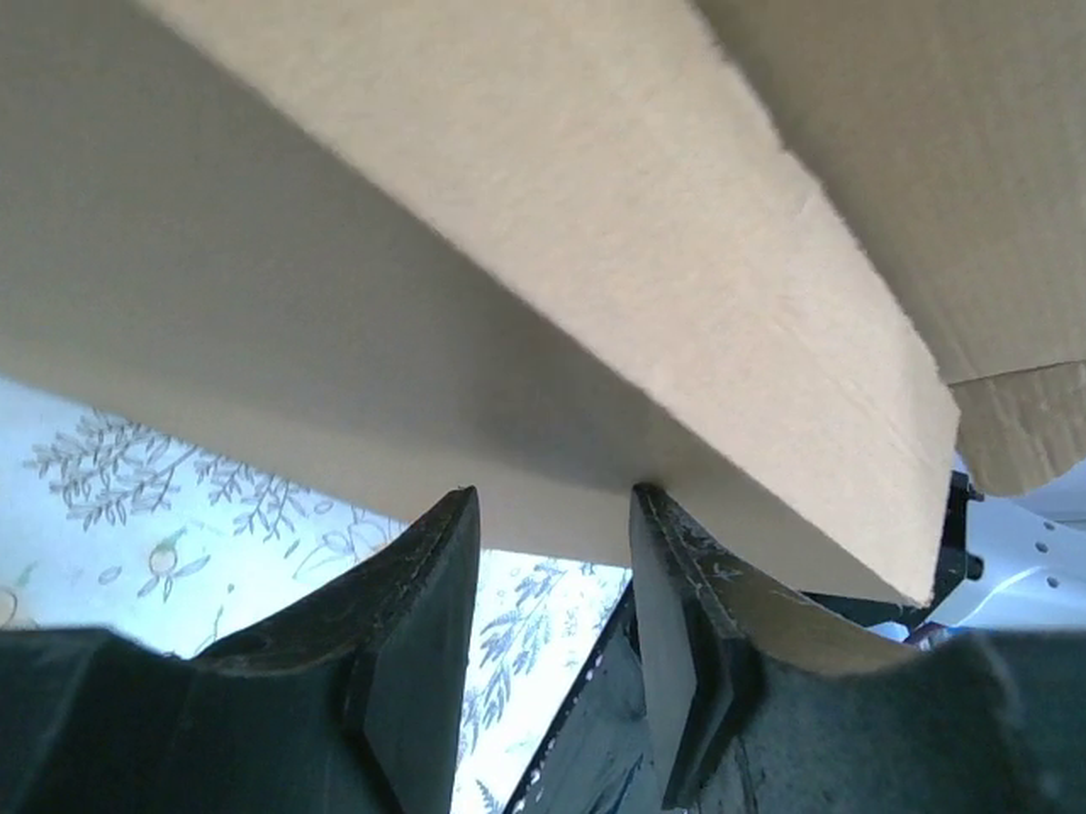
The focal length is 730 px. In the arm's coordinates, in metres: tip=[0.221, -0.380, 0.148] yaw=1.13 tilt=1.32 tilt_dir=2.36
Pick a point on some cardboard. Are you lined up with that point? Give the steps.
Cardboard: at (126, 229)
Spot straight below the gripper: (220, 545)
Error right in the picture ≈ -0.084 m
Error up in the picture ≈ 0.028 m
Picture right, in the arm's axes = (cos(yaw), sin(yaw)) = (cos(1.13), sin(1.13)) = (0.427, 0.904)
Picture up, in the arm's axes = (-sin(yaw), cos(yaw)) = (-0.904, 0.427)
Move = error right × picture right + error up × picture up = -0.084 × (0.427, 0.904) + 0.028 × (-0.904, 0.427) = (-0.061, -0.064) m
New position = tip + move = (0.221, -0.380) + (-0.061, -0.064) = (0.160, -0.444) m
Distance to move = √((-0.061)² + (-0.064)²) = 0.088 m
Lined up (within 0.02 m)? 0.088 ≥ 0.02, so no
